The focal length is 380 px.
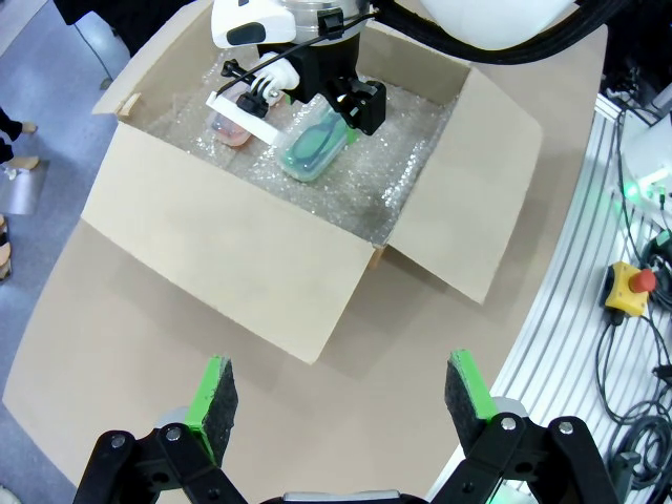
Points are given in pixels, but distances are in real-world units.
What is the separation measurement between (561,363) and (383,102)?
0.51 meters

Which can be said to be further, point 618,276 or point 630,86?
point 630,86

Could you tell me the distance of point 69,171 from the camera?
60.15 inches

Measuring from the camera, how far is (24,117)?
5.385ft

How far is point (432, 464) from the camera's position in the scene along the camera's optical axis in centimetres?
39.3

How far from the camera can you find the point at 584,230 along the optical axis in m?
0.60

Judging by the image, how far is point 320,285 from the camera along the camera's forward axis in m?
0.35

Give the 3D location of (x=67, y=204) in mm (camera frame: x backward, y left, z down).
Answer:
(-1485, 1278, -255)

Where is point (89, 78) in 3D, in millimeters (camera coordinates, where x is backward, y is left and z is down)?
(-1667, 1398, -1020)

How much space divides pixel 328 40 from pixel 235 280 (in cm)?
23.6

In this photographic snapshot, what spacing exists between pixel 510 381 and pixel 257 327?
426 millimetres

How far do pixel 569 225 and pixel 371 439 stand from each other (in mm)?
515

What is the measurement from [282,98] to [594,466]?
52.0 cm

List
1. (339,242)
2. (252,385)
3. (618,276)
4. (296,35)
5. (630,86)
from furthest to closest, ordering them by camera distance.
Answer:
(630,86) → (618,276) → (252,385) → (339,242) → (296,35)

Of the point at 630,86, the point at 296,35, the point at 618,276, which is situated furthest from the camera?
the point at 630,86

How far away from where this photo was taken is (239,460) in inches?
15.61

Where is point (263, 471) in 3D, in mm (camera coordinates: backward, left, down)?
(-393, 86, 252)

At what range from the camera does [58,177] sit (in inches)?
59.95

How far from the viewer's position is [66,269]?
1.476ft

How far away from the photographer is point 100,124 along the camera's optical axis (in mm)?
1581

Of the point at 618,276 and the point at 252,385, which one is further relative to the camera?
the point at 618,276

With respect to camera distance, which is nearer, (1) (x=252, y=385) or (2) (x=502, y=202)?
(2) (x=502, y=202)

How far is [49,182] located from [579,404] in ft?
7.28
